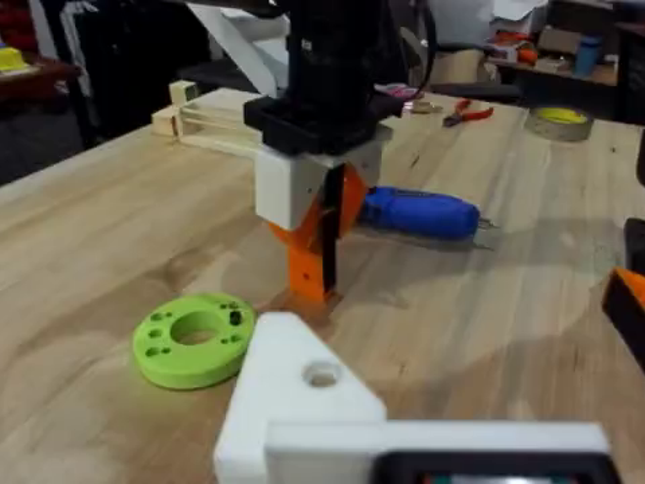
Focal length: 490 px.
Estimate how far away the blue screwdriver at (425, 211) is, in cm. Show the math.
True size: about 4.6 cm
Opposite edges: (422, 236), (429, 192)
Size in pixels = sqrt((429 - 422)^2 + (236 - 192)^2) = 45 px
Depth = focal length * true size / size in pixels = 490 * 4.6 / 45 = 50.1 cm
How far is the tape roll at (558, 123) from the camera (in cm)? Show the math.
True size: about 10.3 cm
Opposite edges: (526, 118), (590, 129)
Size in pixels = sqrt((590 - 526)^2 + (129 - 118)^2) = 65 px
Depth = focal length * true size / size in pixels = 490 * 10.3 / 65 = 77.6 cm
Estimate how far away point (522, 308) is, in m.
0.439
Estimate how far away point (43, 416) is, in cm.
32.1
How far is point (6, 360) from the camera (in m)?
0.358
